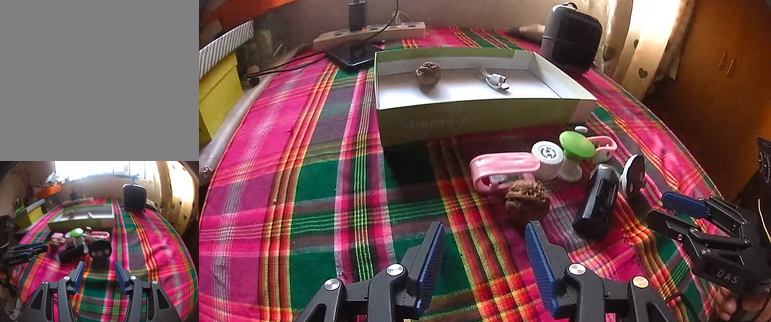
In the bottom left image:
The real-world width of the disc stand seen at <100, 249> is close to 4.9 centimeters.
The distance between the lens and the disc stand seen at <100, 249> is 14.6 centimeters.
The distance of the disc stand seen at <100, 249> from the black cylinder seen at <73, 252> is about 5.5 centimeters.
